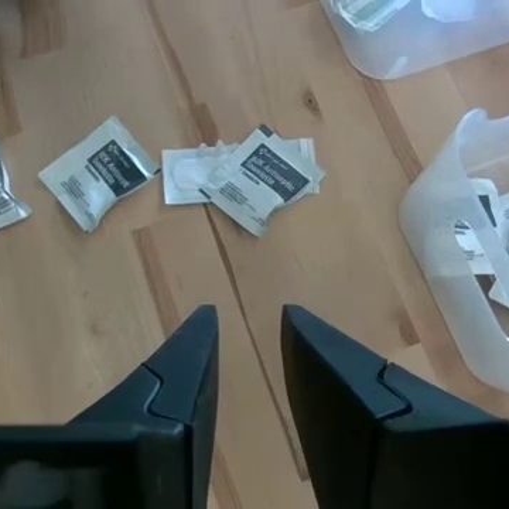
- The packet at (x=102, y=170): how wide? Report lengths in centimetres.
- Roughly 5.5 cm.
